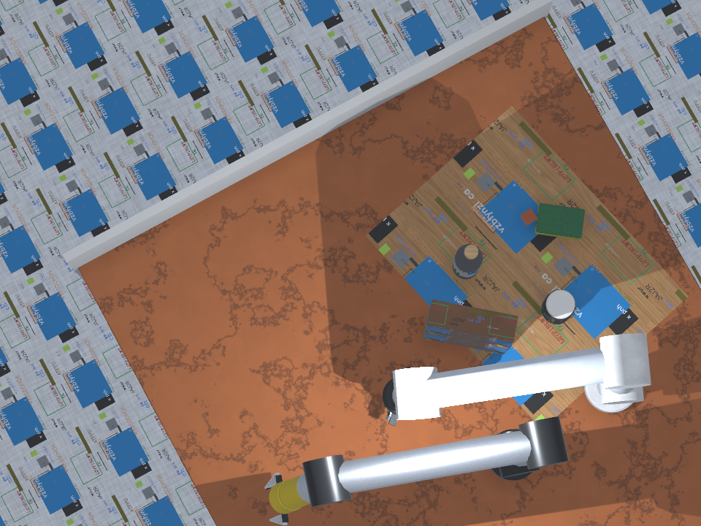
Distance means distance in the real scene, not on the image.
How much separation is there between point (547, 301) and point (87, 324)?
56.42 inches

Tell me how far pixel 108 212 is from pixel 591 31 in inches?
53.49

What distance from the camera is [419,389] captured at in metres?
4.380

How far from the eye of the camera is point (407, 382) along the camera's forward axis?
438.6 centimetres

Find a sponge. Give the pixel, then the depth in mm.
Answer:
(559,221), 4901 mm

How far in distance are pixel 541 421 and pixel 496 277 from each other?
0.534m

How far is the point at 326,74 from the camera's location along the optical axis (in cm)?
579.1

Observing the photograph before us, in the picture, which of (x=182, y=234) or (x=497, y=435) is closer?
(x=497, y=435)

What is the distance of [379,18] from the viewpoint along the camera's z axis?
581.2 centimetres

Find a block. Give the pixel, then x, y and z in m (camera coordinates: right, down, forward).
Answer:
[529,217], at (0.398, -0.102, 4.905)

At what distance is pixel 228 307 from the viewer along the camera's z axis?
16.094 ft

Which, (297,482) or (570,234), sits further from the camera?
(570,234)

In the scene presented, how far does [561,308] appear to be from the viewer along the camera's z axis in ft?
15.744

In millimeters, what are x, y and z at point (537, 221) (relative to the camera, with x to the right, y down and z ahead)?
(417, -92, 4901)

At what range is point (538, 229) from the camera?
489.9 cm

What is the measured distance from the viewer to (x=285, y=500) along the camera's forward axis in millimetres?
4621

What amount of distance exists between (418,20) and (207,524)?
143.1 cm

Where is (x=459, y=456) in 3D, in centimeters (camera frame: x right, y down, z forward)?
(22.3, 39.4, 448.3)

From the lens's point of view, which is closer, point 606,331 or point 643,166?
point 606,331
